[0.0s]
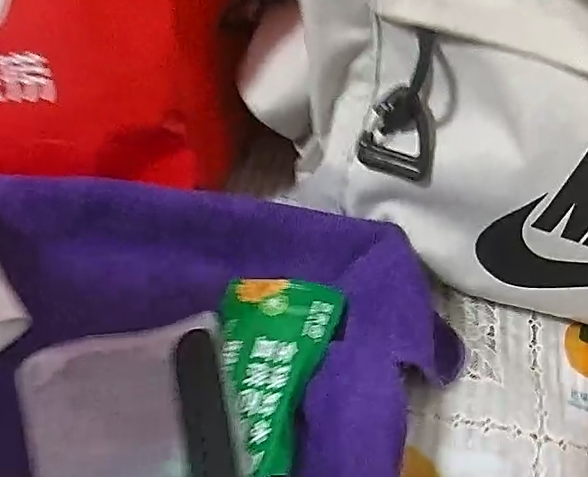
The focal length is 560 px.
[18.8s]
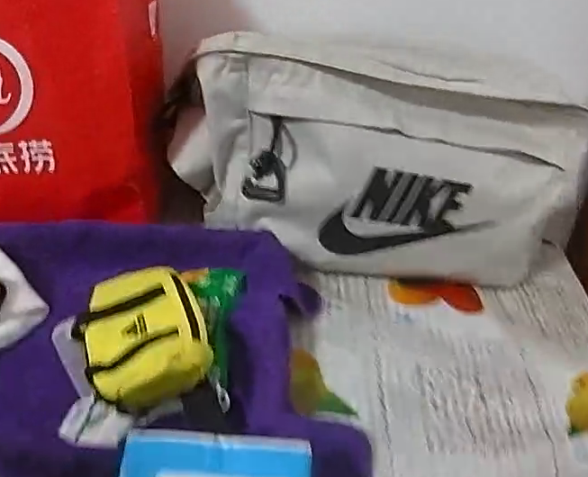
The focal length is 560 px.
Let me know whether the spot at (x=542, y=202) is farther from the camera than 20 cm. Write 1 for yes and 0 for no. 1
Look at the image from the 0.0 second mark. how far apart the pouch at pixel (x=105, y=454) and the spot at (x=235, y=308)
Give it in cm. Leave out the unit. 8.4
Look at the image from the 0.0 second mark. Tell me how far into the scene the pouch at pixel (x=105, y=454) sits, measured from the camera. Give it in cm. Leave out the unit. 18.9
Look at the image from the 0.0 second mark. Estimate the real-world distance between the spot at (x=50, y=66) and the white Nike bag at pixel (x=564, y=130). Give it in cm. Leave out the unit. 22.5
